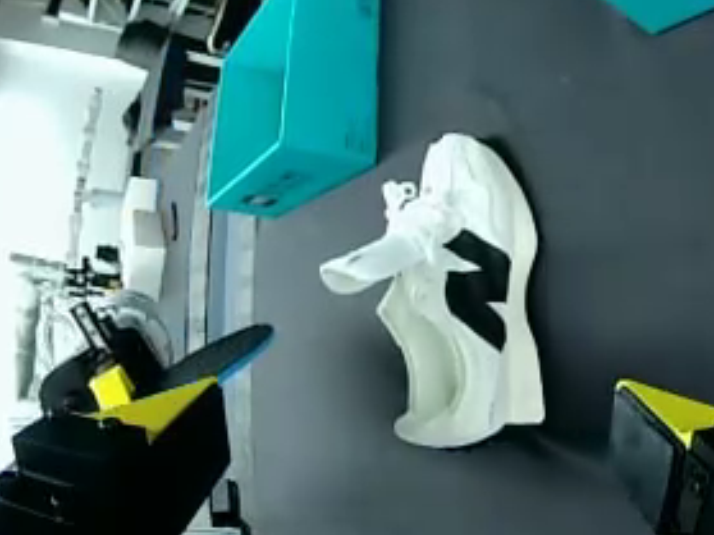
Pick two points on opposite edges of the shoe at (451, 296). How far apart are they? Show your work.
True size ~ 23.9 cm
Edge pixels: (397, 182), (510, 420)
Size in the image = sqrt((510 - 397)**2 + (420 - 182)**2) = 263 px
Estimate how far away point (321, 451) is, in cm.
73.7
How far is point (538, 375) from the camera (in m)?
0.43
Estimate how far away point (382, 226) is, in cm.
68.2
